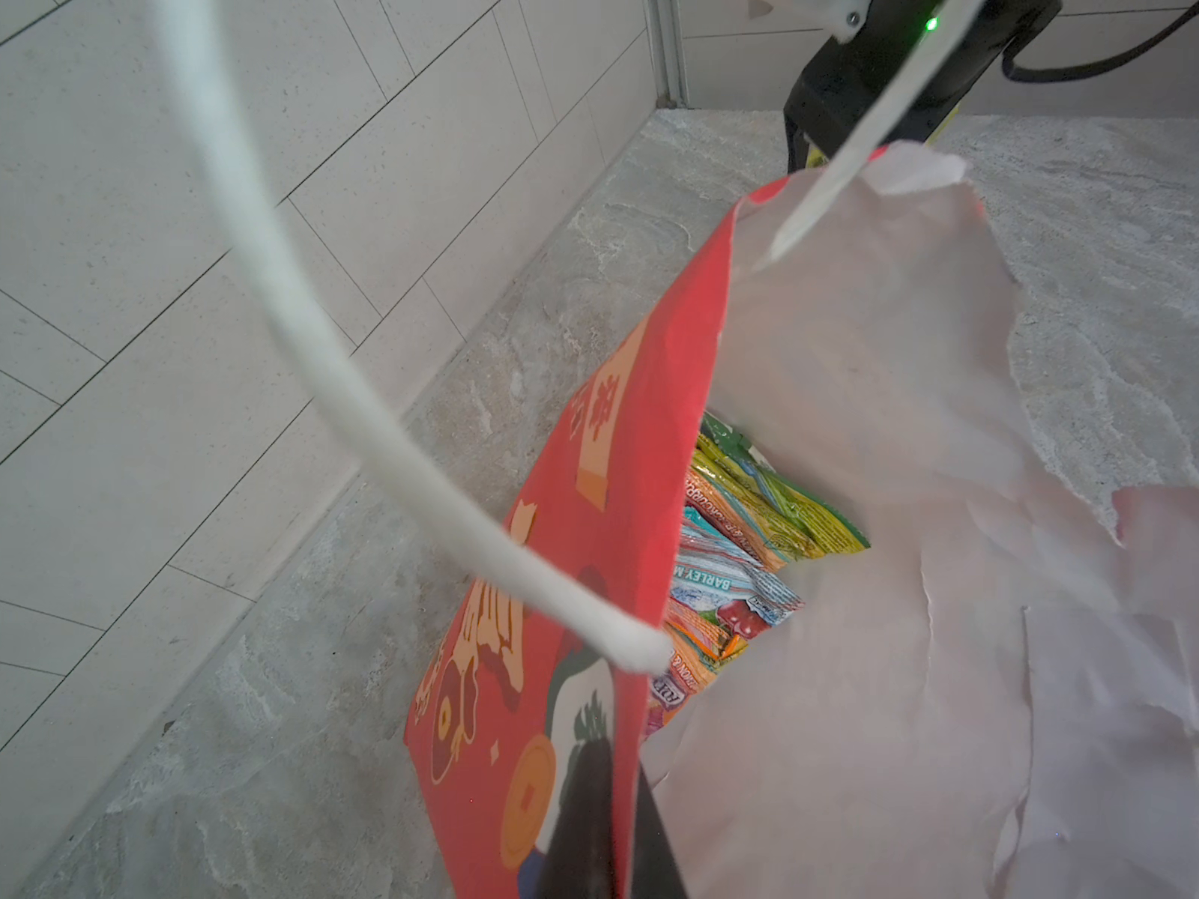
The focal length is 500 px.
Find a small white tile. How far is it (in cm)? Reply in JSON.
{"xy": [108, 719], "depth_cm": 41.6}
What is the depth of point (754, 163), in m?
0.579
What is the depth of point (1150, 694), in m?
0.258
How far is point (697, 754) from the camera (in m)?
0.305
